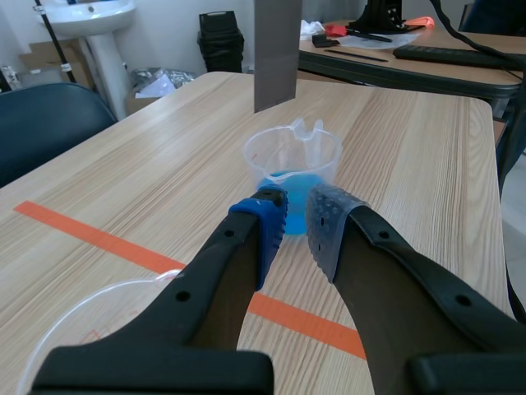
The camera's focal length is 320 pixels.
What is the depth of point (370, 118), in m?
0.540
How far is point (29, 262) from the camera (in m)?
0.335
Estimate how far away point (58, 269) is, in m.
0.323
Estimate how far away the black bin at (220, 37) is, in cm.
228.2
